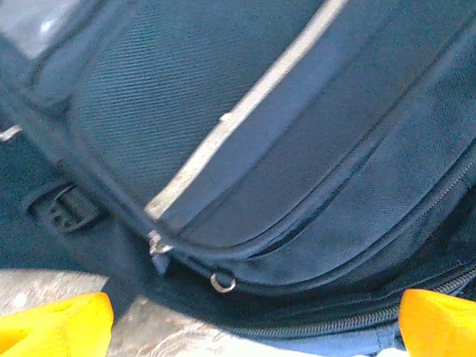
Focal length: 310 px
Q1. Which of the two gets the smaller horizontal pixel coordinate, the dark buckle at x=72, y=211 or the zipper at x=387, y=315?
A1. The dark buckle.

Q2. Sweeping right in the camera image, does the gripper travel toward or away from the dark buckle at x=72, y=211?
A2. Away from.

